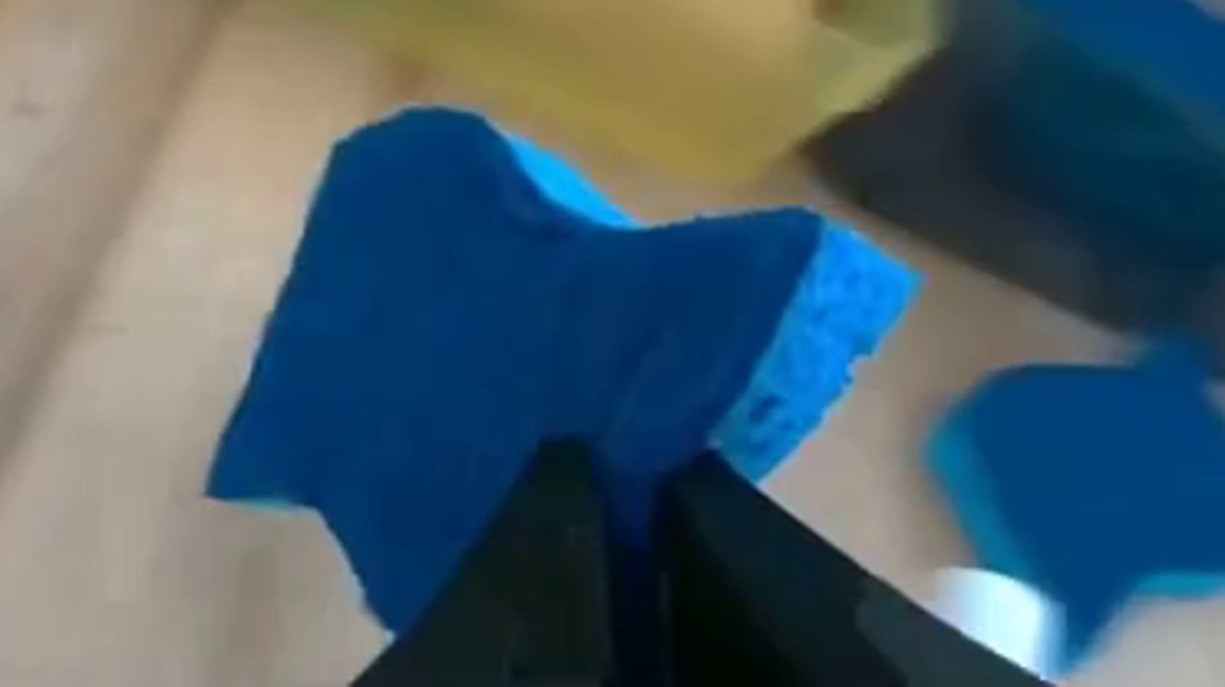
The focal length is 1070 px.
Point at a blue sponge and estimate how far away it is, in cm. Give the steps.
Location: (1114, 493)
Opposite edges: (1050, 368), (1169, 597)
Size in pixels = √((1169 − 1050)² + (597 − 368)²) = 258 px
Real size ≈ 6.3 cm
Distance from the camera = focal length × real size / size in pixels = 1070 × 6.3 / 258 = 26.1 cm
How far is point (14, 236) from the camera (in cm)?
20.7
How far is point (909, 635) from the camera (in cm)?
6.6
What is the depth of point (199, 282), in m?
0.217
